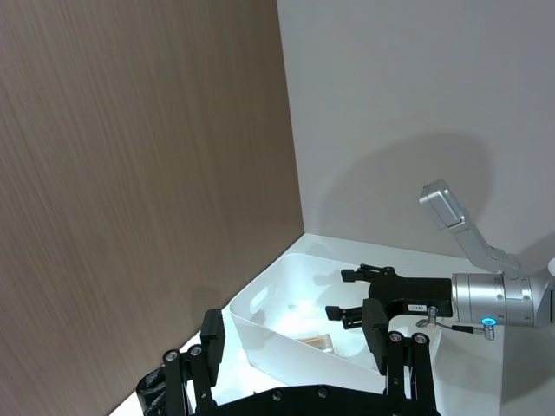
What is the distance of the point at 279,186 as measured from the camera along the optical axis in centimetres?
84.2

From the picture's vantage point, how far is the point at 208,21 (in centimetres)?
59.6

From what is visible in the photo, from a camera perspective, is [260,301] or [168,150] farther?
[260,301]

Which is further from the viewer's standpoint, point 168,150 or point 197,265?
point 197,265

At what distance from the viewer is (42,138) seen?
0.409 m

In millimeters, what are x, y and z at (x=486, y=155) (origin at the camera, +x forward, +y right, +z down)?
(661, 404, -93)

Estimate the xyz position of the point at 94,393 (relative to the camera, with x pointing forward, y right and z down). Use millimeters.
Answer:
(495, -270, 278)

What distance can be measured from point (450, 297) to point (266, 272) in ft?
1.037

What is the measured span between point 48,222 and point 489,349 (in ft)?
2.260

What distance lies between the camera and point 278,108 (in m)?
0.802

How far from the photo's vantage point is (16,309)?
1.322ft

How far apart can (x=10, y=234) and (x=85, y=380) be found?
0.238 metres

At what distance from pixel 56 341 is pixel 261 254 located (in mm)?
448

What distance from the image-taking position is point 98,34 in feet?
1.471

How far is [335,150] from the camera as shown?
0.825 meters

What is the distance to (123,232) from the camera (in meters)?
0.509

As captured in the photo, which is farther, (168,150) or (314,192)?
(314,192)

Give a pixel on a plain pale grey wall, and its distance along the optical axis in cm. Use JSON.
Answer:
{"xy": [416, 104], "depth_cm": 68.8}
